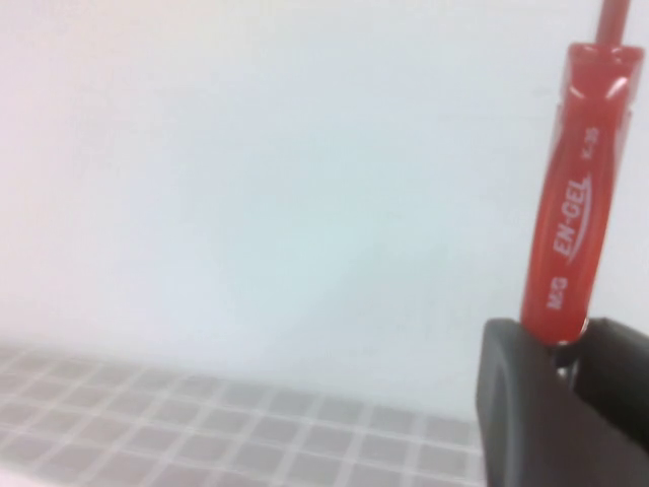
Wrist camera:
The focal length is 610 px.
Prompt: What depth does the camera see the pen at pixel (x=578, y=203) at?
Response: 10.5 cm

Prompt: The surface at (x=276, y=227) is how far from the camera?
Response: 48.6 cm

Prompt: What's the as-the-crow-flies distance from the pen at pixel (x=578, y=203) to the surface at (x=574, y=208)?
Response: 0.1 cm

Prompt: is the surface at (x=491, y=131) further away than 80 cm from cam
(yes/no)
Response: no

